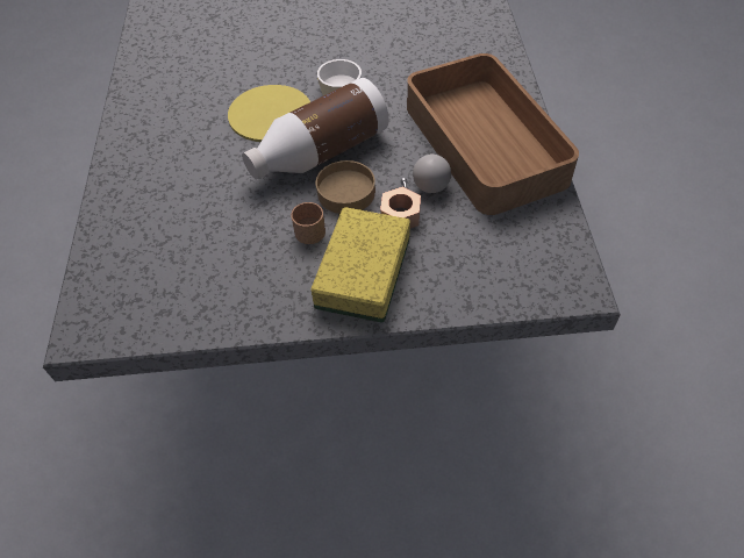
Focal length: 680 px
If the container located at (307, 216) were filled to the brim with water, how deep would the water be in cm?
2
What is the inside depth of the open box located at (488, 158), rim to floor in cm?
4
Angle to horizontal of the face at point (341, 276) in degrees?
0
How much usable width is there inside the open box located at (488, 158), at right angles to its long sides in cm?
10
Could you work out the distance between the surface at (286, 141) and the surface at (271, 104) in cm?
13
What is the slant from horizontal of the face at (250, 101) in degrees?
0
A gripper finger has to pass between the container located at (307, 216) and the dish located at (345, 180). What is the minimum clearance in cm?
2
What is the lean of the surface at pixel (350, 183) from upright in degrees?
90
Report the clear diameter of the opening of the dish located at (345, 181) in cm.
6
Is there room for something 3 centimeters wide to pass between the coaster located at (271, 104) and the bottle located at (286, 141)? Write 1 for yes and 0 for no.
0
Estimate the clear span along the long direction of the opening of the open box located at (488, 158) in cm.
19
